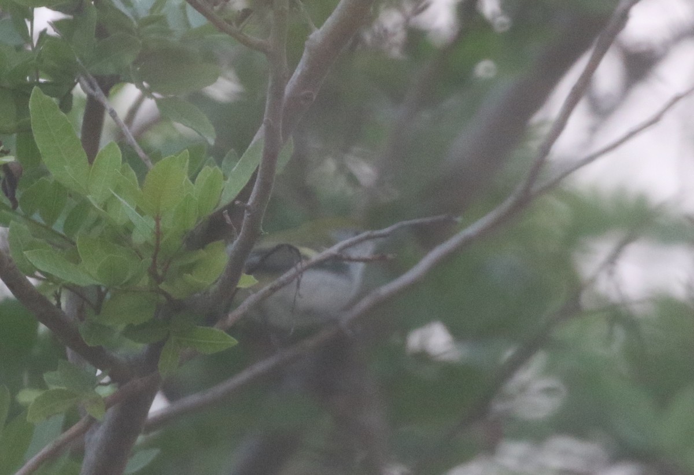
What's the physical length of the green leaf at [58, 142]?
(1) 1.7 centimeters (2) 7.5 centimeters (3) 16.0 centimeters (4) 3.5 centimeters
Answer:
2
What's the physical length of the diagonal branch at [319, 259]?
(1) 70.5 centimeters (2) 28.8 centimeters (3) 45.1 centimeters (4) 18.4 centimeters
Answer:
4
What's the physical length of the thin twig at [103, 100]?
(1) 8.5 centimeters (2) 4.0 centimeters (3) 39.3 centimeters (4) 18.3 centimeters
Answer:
1
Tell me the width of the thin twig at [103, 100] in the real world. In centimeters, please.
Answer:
0.5 centimeters.
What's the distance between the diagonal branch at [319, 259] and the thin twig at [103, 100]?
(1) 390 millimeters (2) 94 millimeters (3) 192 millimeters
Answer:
3
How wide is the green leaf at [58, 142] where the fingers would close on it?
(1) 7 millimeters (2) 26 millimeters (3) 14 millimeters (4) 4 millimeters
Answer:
2
